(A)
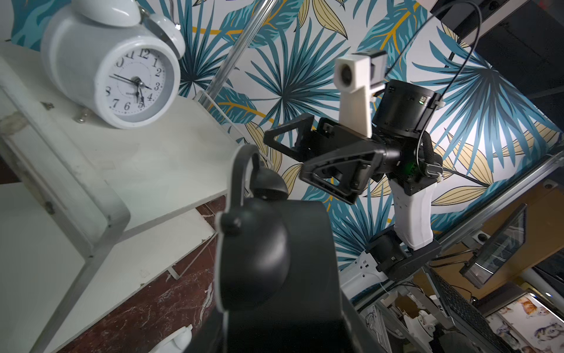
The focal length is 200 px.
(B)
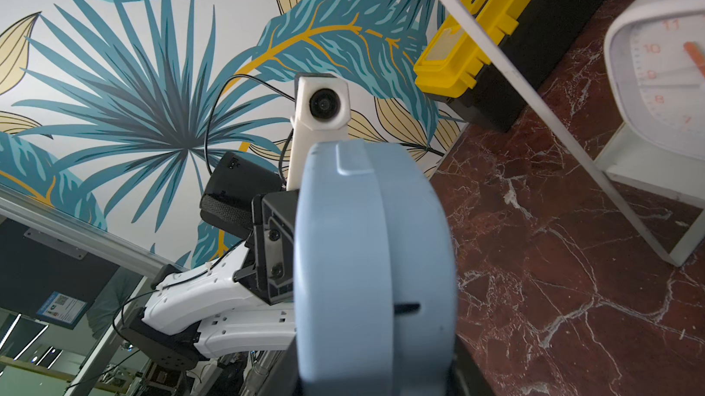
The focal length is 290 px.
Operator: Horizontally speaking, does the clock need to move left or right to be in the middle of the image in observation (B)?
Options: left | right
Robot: left
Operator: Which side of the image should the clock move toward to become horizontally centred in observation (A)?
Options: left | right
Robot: right
